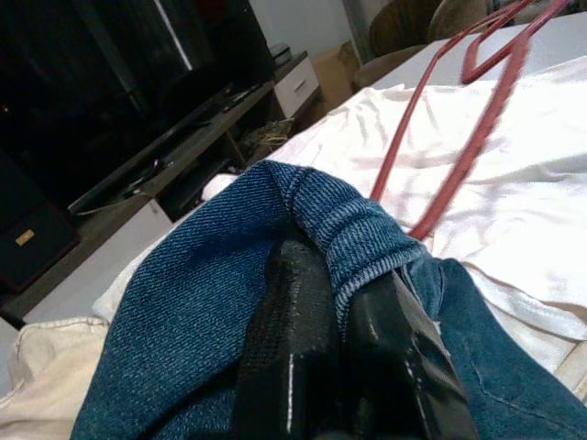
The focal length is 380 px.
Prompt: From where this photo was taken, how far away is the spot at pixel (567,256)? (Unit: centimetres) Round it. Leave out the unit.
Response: 27

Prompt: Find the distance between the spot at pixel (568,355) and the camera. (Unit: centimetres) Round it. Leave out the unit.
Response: 23

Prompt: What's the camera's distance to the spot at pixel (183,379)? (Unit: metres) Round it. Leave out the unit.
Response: 0.09

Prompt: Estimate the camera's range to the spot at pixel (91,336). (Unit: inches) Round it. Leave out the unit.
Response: 18

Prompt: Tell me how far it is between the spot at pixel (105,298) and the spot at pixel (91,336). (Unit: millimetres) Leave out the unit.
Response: 137

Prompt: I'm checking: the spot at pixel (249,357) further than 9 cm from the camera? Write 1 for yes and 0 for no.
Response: 0

